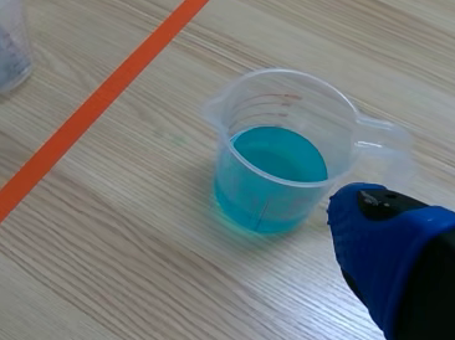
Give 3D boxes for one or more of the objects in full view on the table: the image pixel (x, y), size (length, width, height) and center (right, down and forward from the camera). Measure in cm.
- clear plastic measuring cup: [286, 137], [16.5, 8.8, 8.7], [6.7, -0.7, 34.8] cm

